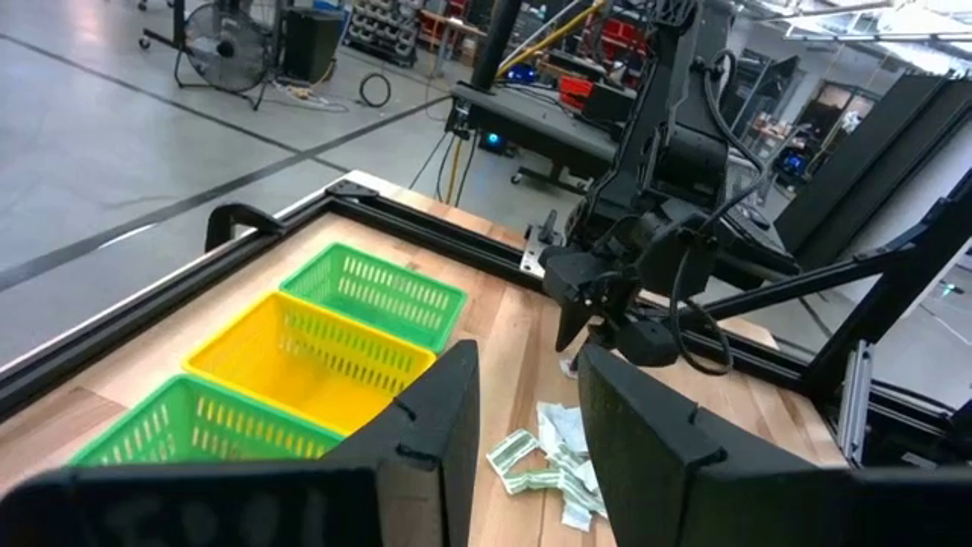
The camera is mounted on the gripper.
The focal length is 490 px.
Q1. Which direction and how far sideways to align the fingertips with the yellow bin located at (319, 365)? Round it.
A1. Left by 0.16 m.

Q2. Vertically, in the gripper's view, how far is the yellow bin from the jaws' center line? Round it.
A2. Down by 0.16 m.

Q3. Given the gripper's current pointing direction, how far ahead of the fingertips is the yellow bin? Round it.
A3. 0.28 m.

